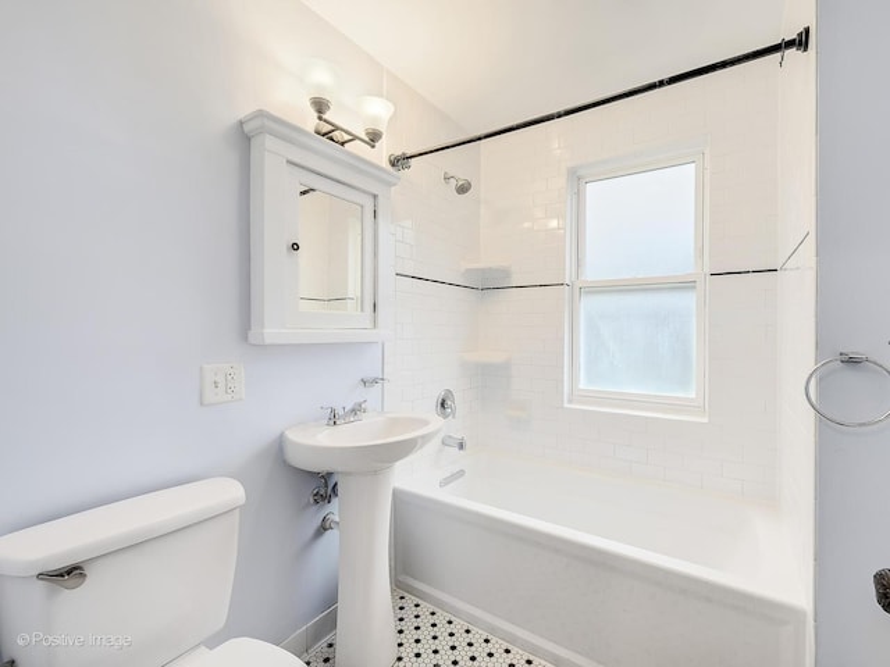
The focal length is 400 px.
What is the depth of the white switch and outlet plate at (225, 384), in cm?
134.8
